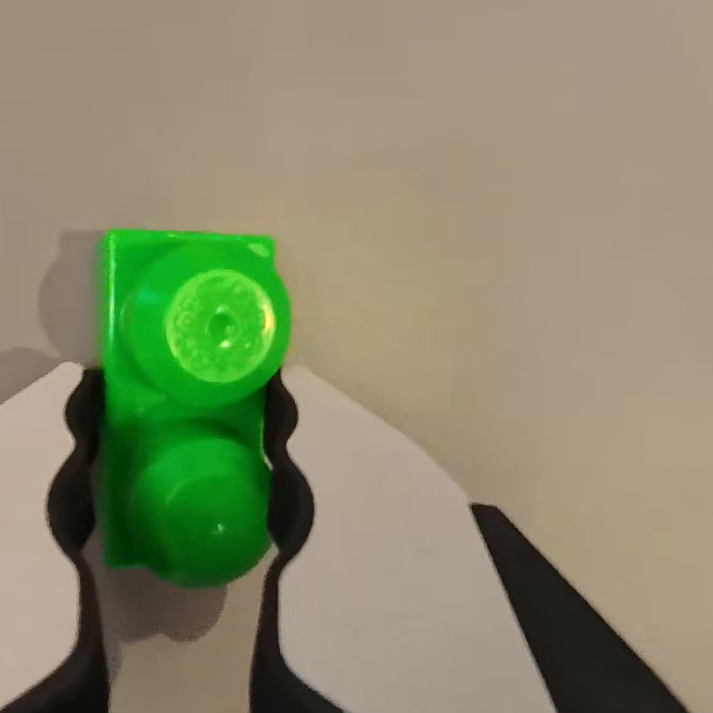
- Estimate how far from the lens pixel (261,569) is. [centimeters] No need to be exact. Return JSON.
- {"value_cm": 16}
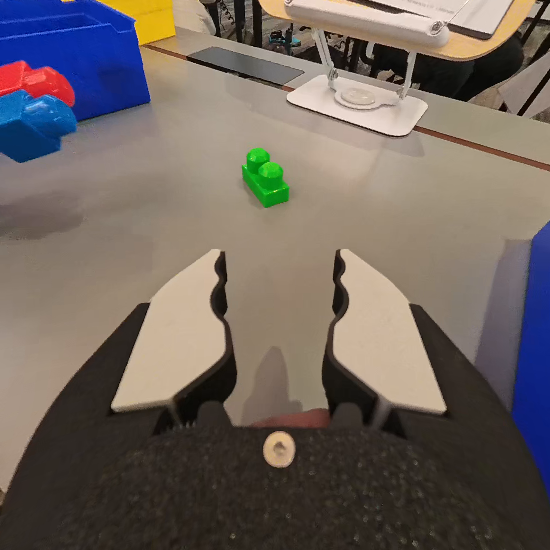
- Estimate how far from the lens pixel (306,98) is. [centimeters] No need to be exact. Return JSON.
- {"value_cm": 46}
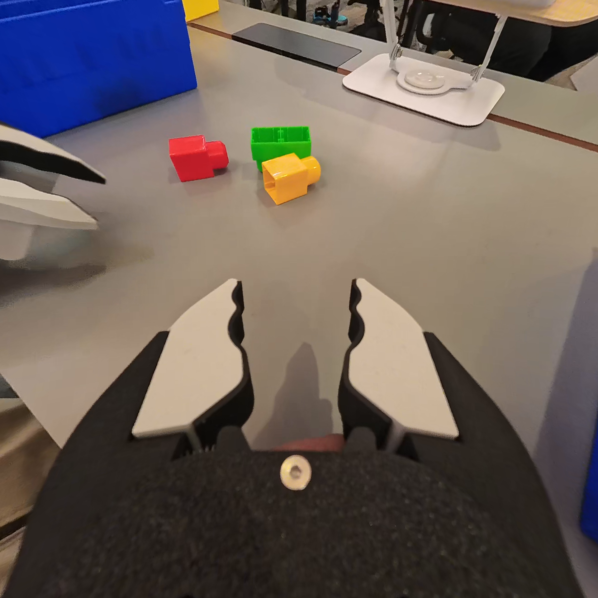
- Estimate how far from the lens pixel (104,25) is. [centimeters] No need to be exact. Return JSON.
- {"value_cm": 29}
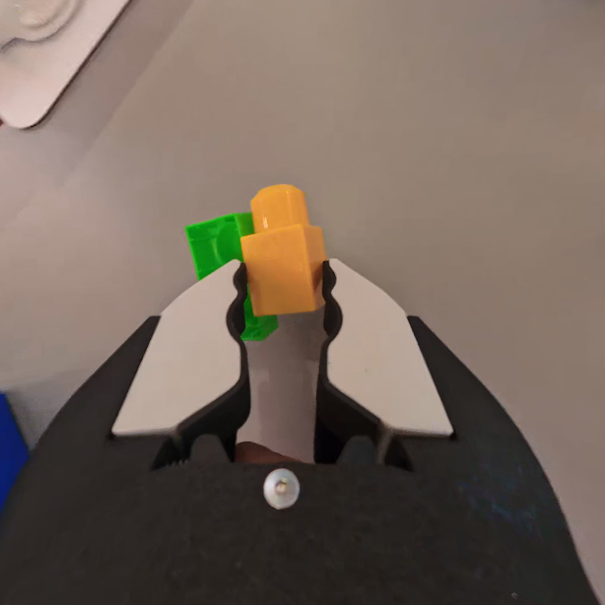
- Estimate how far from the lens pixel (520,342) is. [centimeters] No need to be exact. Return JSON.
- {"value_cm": 17}
